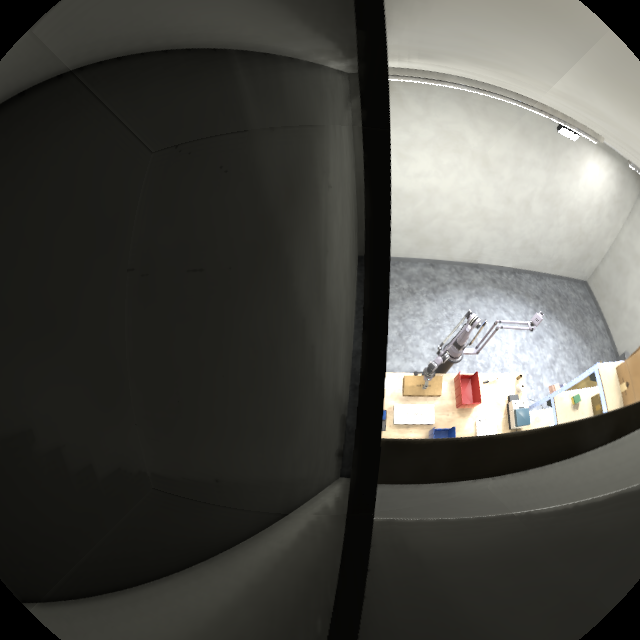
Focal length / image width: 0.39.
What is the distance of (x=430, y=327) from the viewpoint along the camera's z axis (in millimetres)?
2798

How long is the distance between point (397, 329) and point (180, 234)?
290.7cm

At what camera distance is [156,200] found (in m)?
0.094

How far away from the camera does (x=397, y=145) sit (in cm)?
208.9

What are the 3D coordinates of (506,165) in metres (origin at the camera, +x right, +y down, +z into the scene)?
(2.145, -1.777, 1.885)

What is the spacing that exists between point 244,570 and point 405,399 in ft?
5.322

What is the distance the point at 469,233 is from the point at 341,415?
2914 millimetres

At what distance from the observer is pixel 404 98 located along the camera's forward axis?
1629 millimetres

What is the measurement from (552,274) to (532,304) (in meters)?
1.035

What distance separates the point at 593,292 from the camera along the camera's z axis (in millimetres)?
2554

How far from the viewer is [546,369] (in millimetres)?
2199

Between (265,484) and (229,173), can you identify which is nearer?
(229,173)

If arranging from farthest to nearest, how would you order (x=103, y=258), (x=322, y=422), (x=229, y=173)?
1. (x=322, y=422)
2. (x=229, y=173)
3. (x=103, y=258)

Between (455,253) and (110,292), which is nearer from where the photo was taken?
(110,292)

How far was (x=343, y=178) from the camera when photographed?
3.481 feet

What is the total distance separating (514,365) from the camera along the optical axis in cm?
233.4

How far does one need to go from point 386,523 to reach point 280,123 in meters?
0.624

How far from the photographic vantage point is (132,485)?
0.248 feet

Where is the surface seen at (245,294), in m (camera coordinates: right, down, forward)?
(-0.063, -0.022, 0.204)

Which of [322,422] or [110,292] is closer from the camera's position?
[110,292]

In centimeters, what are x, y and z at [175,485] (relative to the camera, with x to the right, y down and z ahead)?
(-8.5, 9.8, 10.6)

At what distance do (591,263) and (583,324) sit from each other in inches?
48.07

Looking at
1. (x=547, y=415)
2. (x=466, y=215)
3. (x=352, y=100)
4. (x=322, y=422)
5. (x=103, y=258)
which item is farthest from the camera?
(x=466, y=215)
